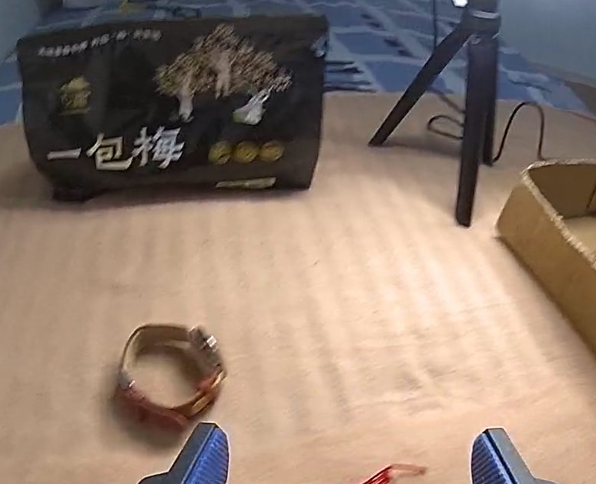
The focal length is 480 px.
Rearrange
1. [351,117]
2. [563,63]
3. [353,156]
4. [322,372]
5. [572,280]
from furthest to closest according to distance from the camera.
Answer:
[563,63] → [351,117] → [353,156] → [572,280] → [322,372]

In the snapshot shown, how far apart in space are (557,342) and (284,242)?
208mm

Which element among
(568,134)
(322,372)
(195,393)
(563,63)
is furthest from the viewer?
(563,63)

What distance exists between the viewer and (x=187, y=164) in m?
0.36

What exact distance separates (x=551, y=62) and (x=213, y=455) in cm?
213.6

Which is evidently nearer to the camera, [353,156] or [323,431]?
[323,431]

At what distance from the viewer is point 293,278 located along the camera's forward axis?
318 mm

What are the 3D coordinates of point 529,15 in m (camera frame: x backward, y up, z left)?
(-1.576, 0.944, -0.879)

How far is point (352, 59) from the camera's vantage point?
2.214 ft

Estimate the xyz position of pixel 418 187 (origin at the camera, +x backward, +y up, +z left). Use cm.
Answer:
(-41.4, 5.1, -10.6)

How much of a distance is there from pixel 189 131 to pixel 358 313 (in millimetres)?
184

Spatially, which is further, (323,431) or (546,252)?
(546,252)

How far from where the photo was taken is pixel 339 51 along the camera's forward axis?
698mm

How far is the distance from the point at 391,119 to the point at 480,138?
10.5cm

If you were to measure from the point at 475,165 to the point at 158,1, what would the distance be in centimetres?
81.4

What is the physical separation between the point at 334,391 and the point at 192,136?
0.21m

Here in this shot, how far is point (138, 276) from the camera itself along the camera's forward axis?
0.31 m

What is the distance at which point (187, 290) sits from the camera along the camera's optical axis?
304 millimetres

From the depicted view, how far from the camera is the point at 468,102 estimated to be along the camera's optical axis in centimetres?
35.7

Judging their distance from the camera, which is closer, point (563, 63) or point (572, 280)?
point (572, 280)

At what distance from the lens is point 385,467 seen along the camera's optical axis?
22.1 centimetres

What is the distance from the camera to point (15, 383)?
0.24 metres

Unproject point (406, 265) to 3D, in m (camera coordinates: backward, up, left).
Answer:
(-0.335, -0.016, -0.078)
